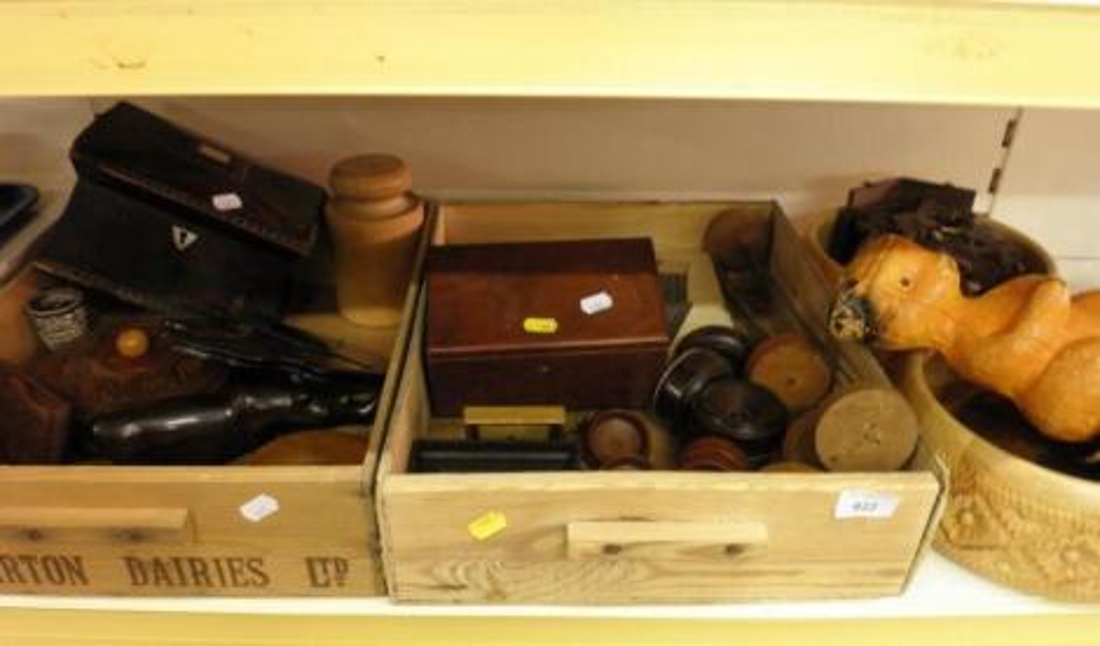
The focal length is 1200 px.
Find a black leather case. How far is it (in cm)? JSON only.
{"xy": [181, 221], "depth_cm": 98.0}
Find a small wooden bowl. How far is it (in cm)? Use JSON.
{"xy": [740, 417], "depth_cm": 91.1}
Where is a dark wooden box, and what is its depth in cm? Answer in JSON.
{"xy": [537, 300], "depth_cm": 94.0}
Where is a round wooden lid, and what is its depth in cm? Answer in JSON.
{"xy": [312, 450], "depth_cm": 89.0}
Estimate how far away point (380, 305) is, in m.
1.025
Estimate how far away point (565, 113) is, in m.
1.100
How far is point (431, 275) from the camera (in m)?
0.952
